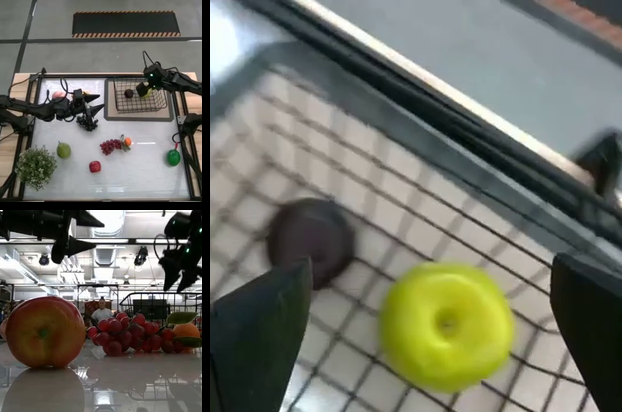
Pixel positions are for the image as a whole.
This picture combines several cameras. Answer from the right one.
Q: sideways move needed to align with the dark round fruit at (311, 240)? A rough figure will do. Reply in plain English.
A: Around 0.06 m left.
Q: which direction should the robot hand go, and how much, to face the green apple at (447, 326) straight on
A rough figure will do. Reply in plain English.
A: Just 0.01 m right and 0.07 m down.
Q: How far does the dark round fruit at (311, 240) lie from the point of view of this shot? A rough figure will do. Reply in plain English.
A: 0.22 m or so.
